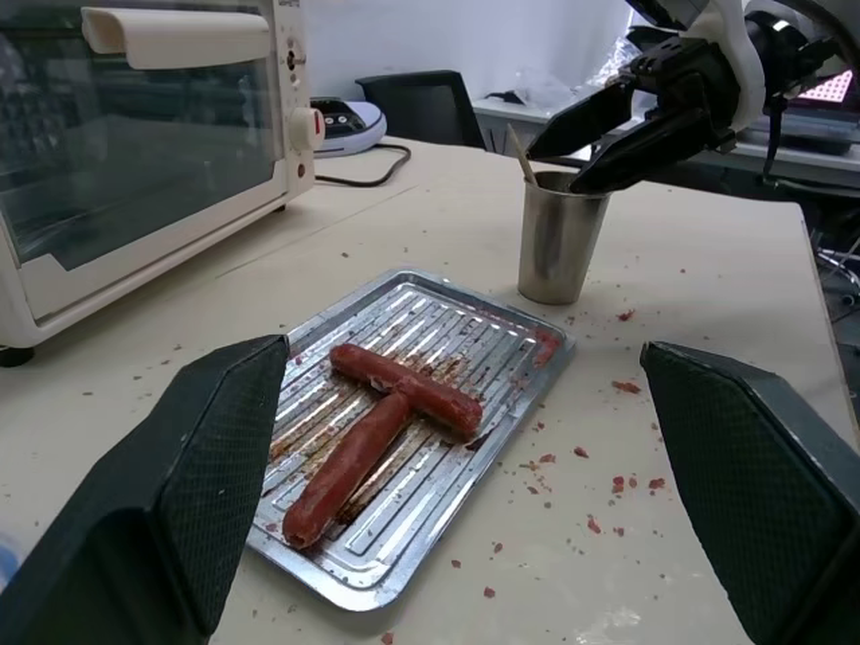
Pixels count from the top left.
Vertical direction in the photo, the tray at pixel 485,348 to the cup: up.
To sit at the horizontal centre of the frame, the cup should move left.
